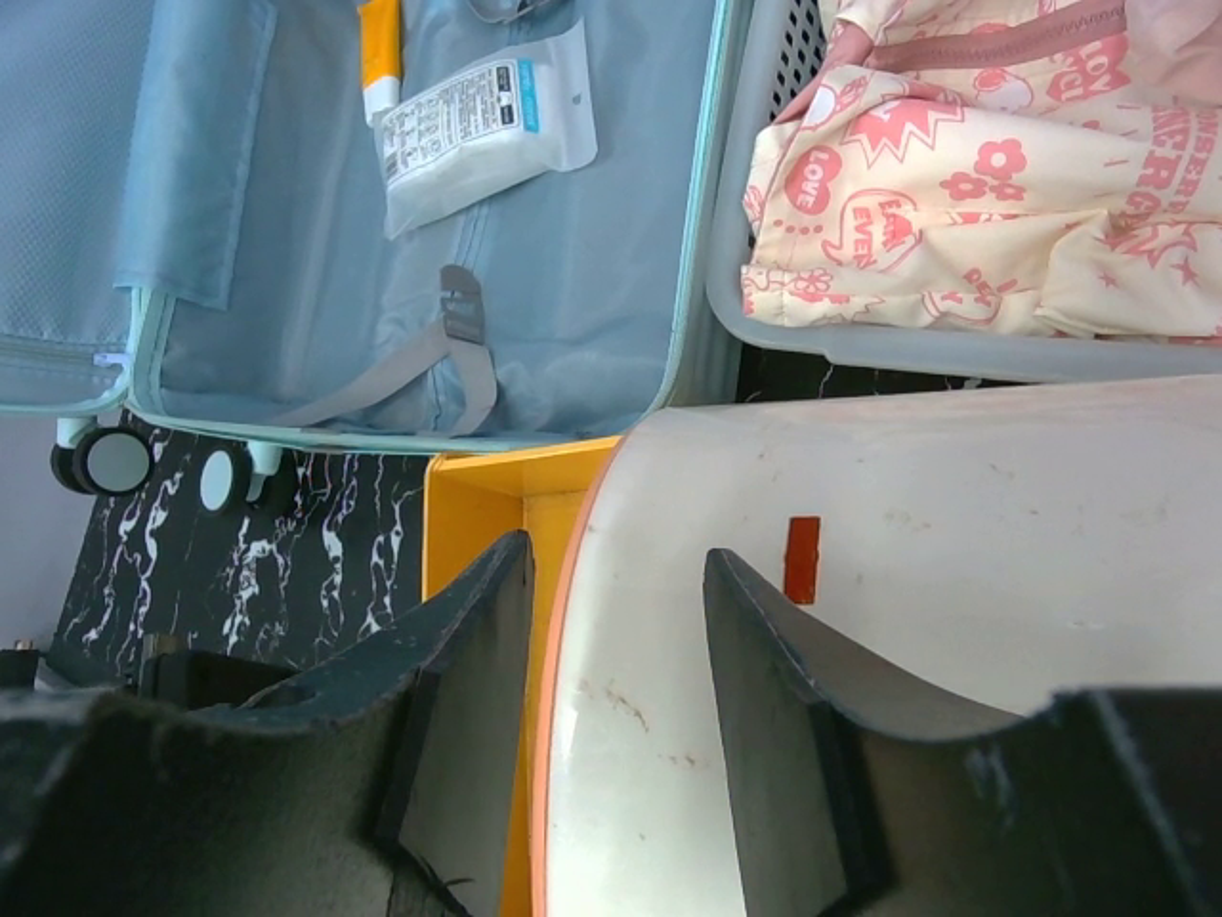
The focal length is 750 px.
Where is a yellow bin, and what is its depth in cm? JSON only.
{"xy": [482, 497], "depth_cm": 33.0}
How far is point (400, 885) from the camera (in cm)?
7.1
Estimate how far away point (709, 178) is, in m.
0.33
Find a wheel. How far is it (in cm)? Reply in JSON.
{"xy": [111, 457], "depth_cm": 56.7}
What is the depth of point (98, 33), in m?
0.51
